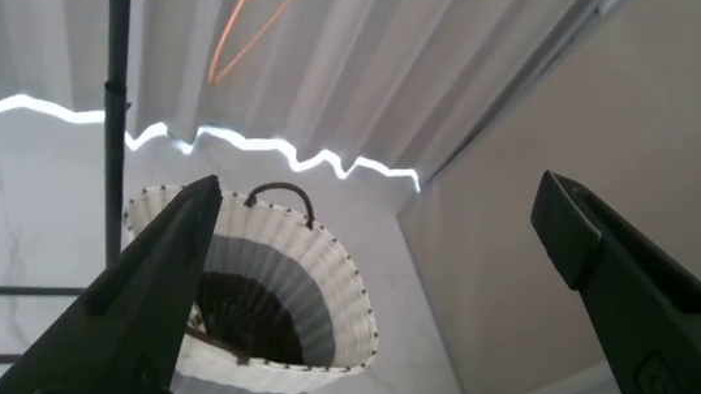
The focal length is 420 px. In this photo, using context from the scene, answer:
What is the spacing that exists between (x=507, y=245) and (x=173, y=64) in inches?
44.81

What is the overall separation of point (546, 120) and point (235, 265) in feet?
3.204

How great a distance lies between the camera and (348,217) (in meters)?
1.585

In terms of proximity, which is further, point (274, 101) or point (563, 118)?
point (274, 101)

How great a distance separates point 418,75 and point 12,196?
1288 millimetres

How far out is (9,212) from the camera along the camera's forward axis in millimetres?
1074

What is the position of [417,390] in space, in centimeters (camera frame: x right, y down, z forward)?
(20.1, 58.0, 125.9)

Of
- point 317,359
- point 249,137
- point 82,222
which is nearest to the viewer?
point 317,359

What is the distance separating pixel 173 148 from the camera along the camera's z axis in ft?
4.718

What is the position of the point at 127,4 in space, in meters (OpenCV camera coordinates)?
(-0.244, -0.210, 0.451)

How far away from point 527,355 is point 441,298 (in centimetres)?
35.0

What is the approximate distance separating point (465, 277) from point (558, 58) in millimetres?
743

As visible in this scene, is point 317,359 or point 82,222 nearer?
point 317,359

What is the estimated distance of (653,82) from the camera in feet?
3.370

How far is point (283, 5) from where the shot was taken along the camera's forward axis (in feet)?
3.869

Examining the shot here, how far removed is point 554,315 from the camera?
1.122 metres

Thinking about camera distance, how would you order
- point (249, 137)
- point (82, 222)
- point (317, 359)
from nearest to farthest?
point (317, 359), point (82, 222), point (249, 137)

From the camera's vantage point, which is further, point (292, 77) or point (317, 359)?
point (292, 77)

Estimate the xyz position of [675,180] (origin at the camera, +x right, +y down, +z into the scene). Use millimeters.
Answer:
(739, -37, 952)

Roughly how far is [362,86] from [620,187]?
0.850 metres

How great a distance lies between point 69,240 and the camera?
1099 mm

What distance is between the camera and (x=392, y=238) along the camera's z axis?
161.5 centimetres

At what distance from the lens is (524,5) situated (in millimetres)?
1343
